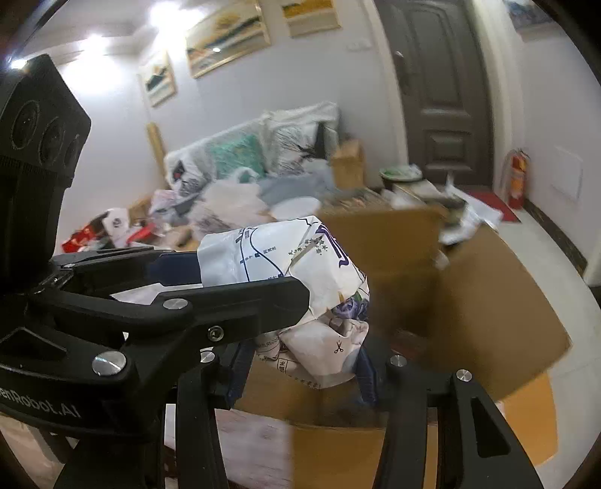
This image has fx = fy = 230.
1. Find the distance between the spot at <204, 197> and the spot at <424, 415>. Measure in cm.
About 63.1 cm.
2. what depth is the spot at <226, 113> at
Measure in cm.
The spot at <226, 113> sits about 165.4 cm away.
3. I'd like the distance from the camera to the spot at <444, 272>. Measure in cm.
Maybe 20.4 cm.
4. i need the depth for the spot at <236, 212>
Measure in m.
That's 0.585 m.
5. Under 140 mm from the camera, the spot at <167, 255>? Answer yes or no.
yes
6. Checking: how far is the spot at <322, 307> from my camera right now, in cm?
Estimated at 8.9 cm.
